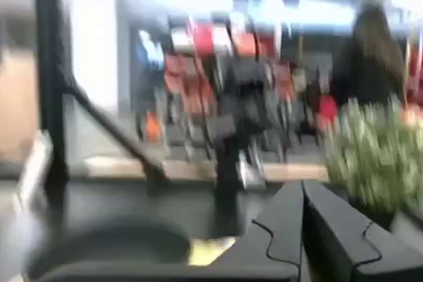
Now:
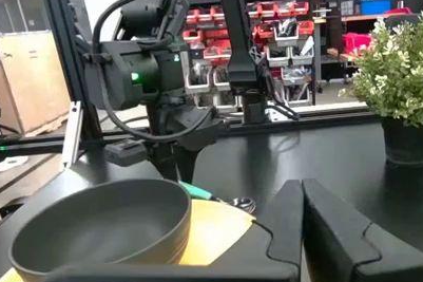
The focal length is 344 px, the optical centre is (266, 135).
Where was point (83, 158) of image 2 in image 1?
[40, 195]
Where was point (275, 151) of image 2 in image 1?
[242, 211]
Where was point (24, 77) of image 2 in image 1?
out of view
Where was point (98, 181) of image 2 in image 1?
[54, 220]
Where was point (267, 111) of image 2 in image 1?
[238, 168]
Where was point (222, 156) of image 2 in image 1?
[187, 210]
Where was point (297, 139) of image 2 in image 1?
[264, 202]
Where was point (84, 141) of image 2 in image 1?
[45, 177]
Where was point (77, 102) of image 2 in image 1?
[45, 131]
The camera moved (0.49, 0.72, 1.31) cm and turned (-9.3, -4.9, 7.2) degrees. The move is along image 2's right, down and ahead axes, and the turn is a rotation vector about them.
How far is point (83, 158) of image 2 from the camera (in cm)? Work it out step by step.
Match in image 1: (40, 195)
Lens distortion: small
Without the rotation = (40, 195) rotated by (9.3, 4.9, -7.2) degrees = (89, 161)
Shift in x = 89 - 83 = 6 px, too small to triangulate
Depth ~ 66.1 cm
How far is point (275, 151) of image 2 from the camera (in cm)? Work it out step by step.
Match in image 1: (242, 211)
Lens distortion: small
Without the rotation = (242, 211) rotated by (9.3, 4.9, -7.2) degrees = (278, 155)
Shift in y = 155 - 151 = 4 px, too small to triangulate
Depth ~ 61.3 cm
